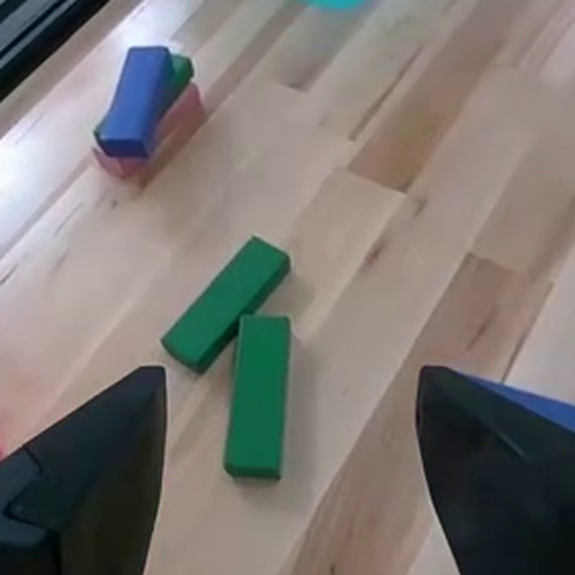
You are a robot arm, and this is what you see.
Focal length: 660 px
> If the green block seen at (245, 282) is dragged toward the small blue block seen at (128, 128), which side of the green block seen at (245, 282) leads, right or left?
left
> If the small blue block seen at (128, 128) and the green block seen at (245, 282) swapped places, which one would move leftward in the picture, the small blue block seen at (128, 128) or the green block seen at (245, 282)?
the green block
